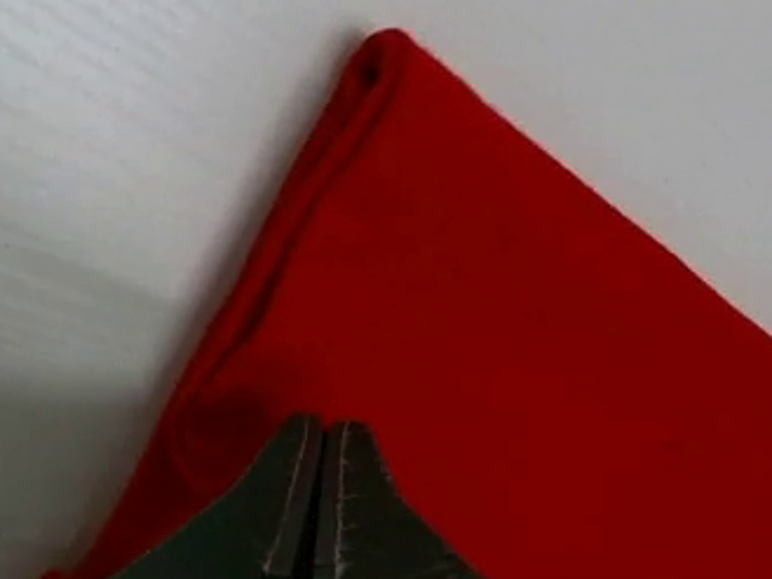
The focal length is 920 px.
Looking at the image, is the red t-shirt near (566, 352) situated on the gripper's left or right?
right
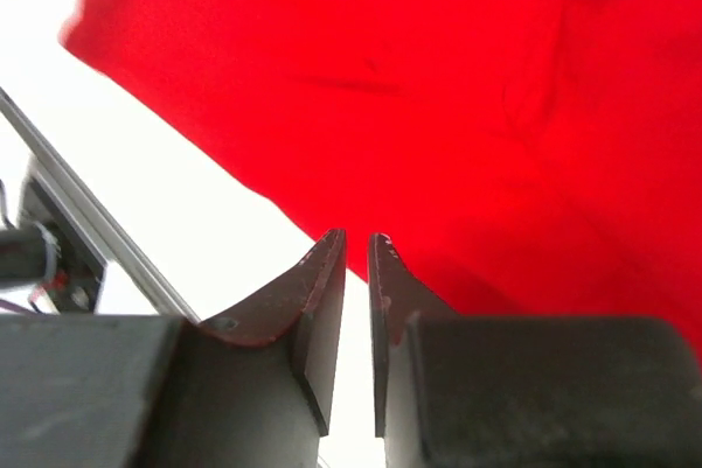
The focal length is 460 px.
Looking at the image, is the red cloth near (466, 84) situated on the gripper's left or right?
right
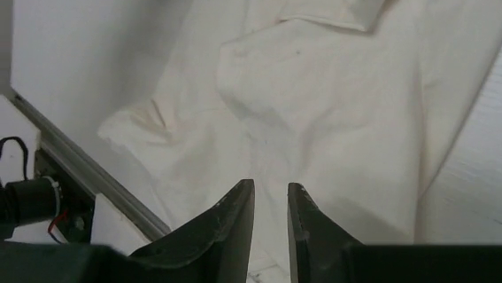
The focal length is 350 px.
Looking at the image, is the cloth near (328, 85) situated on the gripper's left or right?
right
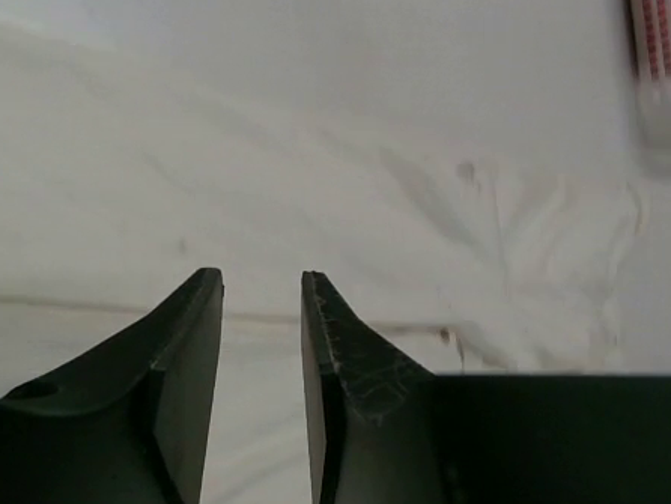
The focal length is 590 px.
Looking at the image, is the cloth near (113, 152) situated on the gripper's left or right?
left
